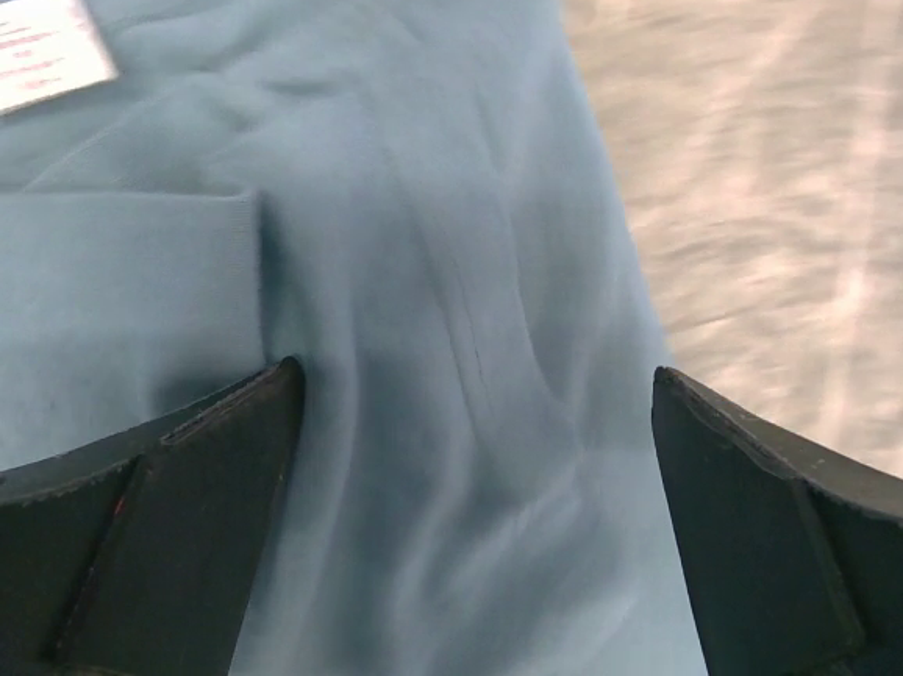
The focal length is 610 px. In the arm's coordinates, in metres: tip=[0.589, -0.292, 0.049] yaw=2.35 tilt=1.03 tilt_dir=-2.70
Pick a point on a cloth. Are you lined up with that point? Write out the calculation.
Cloth: at (338, 167)
Spot straight below the gripper: (439, 373)
Gap right in the image ≈ -0.029 m
Gap up in the image ≈ 0.053 m
Image right, in the arm's axes = (cos(yaw), sin(yaw)) = (cos(2.35), sin(2.35)) = (-0.703, 0.711)
Image up, in the arm's axes = (-sin(yaw), cos(yaw)) = (-0.711, -0.703)
Move = gap right × image right + gap up × image up = -0.029 × (-0.703, 0.711) + 0.053 × (-0.711, -0.703) = (-0.017, -0.058) m
Target = tip + move = (0.589, -0.292) + (-0.017, -0.058) = (0.572, -0.350) m
Length of the move = √((-0.017)² + (-0.058)²) = 0.060 m
Lined up (within 0.02 m)? 0.060 ≥ 0.02, so no
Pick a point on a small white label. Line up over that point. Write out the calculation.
Small white label: at (53, 55)
Spot straight below the gripper: (439, 373)
Gap right in the image ≈ -0.091 m
Gap up in the image ≈ 0.070 m
Image right, in the arm's axes = (cos(yaw), sin(yaw)) = (cos(2.35), sin(2.35)) = (-0.703, 0.711)
Image up, in the arm's axes = (-sin(yaw), cos(yaw)) = (-0.711, -0.703)
Move = gap right × image right + gap up × image up = -0.091 × (-0.703, 0.711) + 0.070 × (-0.711, -0.703) = (0.014, -0.114) m
Target = tip + move = (0.589, -0.292) + (0.014, -0.114) = (0.603, -0.406) m
Length of the move = √(0.014² + (-0.114)²) = 0.115 m
Lined up before moving (within 0.02 m)? 0.115 ≥ 0.02, so no
